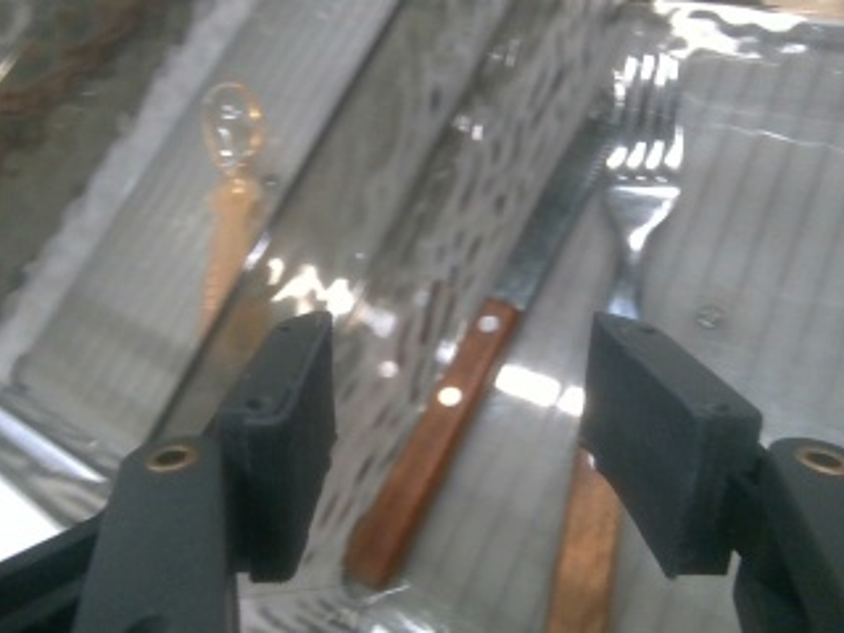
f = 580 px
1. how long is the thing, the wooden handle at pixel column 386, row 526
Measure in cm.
about 10.0 cm
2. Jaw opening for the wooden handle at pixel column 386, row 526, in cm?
about 1.4 cm
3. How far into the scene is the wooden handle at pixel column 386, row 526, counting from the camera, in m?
about 0.176 m
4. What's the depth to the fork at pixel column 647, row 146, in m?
about 0.211 m
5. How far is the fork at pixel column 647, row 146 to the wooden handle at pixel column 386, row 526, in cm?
about 16.2 cm
